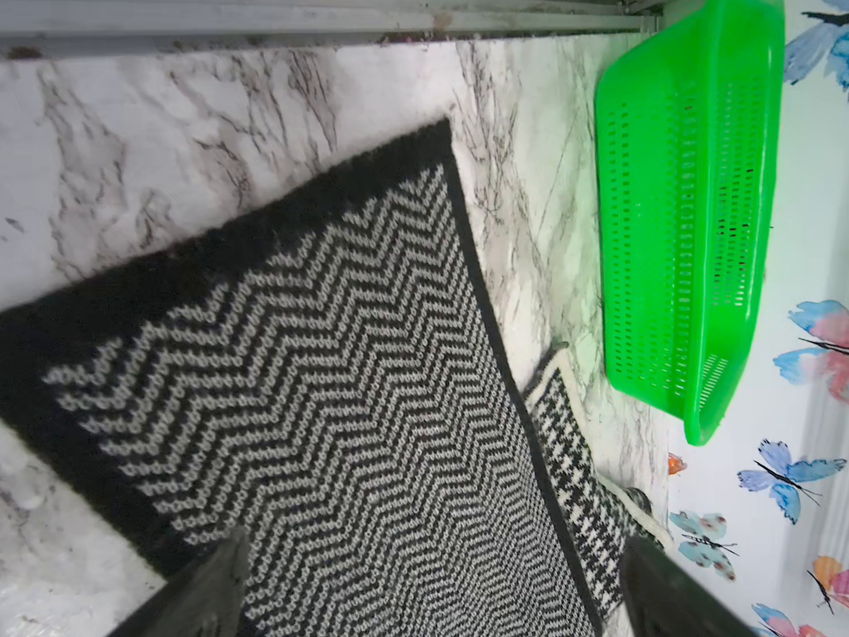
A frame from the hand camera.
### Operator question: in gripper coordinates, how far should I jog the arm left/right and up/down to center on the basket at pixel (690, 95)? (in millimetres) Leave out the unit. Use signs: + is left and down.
-188, -106

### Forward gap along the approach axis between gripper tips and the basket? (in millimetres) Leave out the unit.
254

